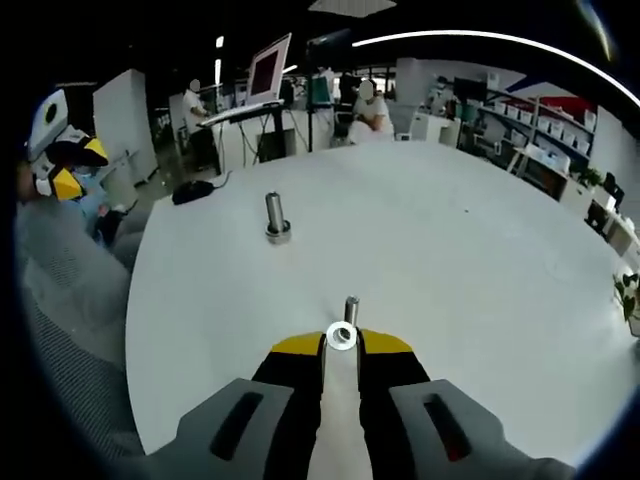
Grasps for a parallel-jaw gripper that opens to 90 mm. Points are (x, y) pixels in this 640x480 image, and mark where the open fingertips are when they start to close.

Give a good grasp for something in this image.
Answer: [[256, 223], [291, 207]]

